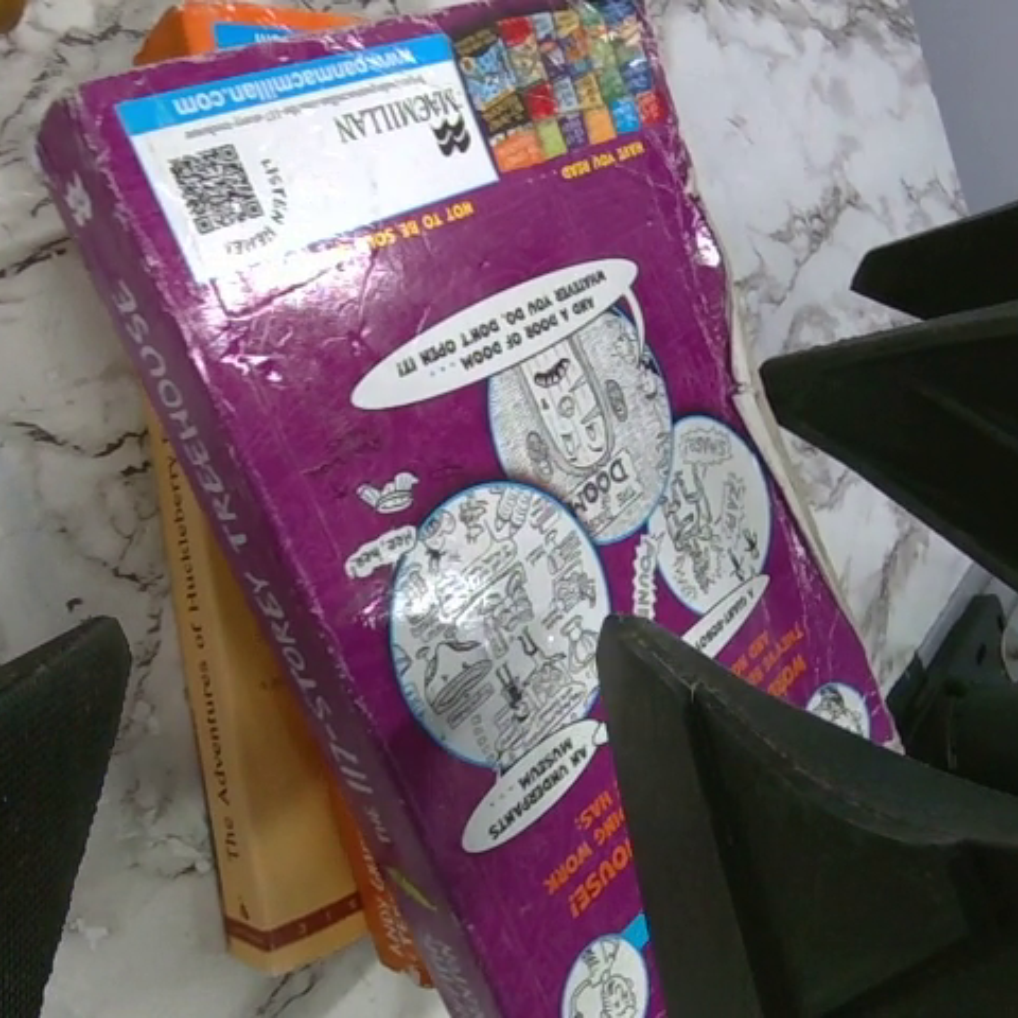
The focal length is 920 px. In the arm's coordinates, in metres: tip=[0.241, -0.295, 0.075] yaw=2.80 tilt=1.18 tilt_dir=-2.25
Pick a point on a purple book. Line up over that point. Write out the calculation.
Purple book: pixel (418, 297)
Spot straight below the gripper: (321, 637)
Offset right in the image ≈ 0.012 m
Offset up in the image ≈ 0.062 m
Image right, in the arm's axes = (cos(yaw), sin(yaw)) = (cos(2.80), sin(2.80)) = (-0.942, 0.335)
Image up, in the arm's axes = (-sin(yaw), cos(yaw)) = (-0.335, -0.942)
Move = offset right × image right + offset up × image up = 0.012 × (-0.942, 0.335) + 0.062 × (-0.335, -0.942) = (-0.032, -0.054) m
Goal = tip + move = (0.241, -0.295) + (-0.032, -0.054) = (0.209, -0.349) m
Distance to move = √((-0.032)² + (-0.054)²) = 0.063 m
Lined up before the move (within 0.02 m)? 0.063 ≥ 0.02, so no
